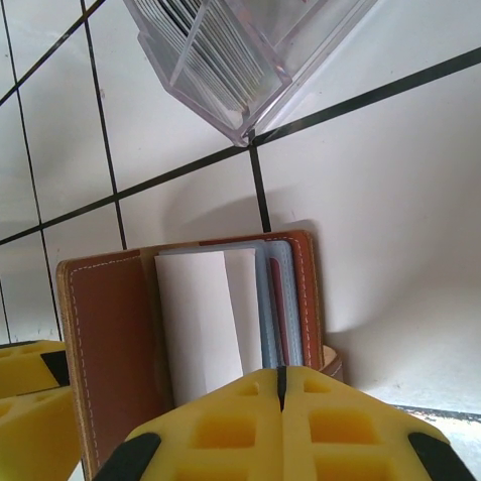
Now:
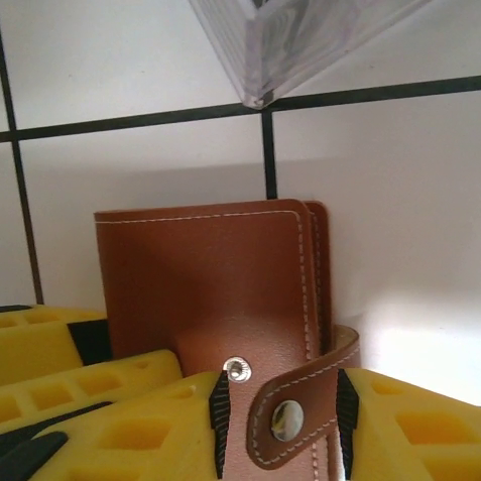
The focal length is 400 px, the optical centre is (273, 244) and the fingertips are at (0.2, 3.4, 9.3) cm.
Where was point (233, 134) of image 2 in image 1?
[234, 172]
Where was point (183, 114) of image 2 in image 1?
[203, 161]
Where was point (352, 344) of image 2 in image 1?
[334, 362]
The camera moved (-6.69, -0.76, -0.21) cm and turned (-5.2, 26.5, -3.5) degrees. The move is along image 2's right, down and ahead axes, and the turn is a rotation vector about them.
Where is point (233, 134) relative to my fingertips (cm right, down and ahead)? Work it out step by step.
In image 1: (234, 172)
Lens distortion: small
Corrected for the turn = (234, 172) rotated by (5.2, -26.5, 3.5) degrees = (26, 108)
Disparity in x = 26 − 233 = -207 px
Pixels from centre = 26 − 273 = -247 px
Depth = (focal length × move right − pixels from centre × move ahead) / disparity = (400 × (-6.69) − (-247) × (-0.21)) / (-207) = (-2676 − 51.87) / (-207) = -2727.87 / (-207) = 13.2 cm
Right of the camera = (x − centre x) × depth / focal length = (233 − 273) × 13.2 / 400 = -1.3 cm
Down from the camera = (y − centre y) × depth / focal length = (134 − 244) × 13.2 / 400 = -3.6 cm
From the fingertips = (right, down, depth) − fingertips = (-1.3, -3.6, 13.2) − (0.2, 3.4, 9.3) = (-1.5, -7.0, 3.9) cm
Is that point where the fingertips would close? no
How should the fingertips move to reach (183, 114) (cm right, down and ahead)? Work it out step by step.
In image 1: (203, 161)
Lens distortion: small
Corrected for the turn = (203, 161) rotated by (5.2, -26.5, 3.5) degrees = (-19, 86)
Disparity in x = -19 − 183 = -202 px
Pixels from centre = -19 − 273 = -292 px
Depth = (focal length × move right − pixels from centre × move ahead) / disparity = (400 × (-6.69) − (-292) × (-0.21)) / (-202) = (-2676 − 61.32) / (-202) = -2737.32 / (-202) = 13.6 cm
Right of the camera = (x − centre x) × depth / focal length = (183 − 273) × 13.6 / 400 = -3.1 cm
Down from the camera = (y − centre y) × depth / focal length = (114 − 244) × 13.6 / 400 = -4.4 cm
From the fingertips = (right, down, depth) − fingertips = (-3.1, -4.4, 13.6) − (0.2, 3.4, 9.3) = (-3.3, -7.8, 4.3) cm
Is that point where the fingertips would close? no
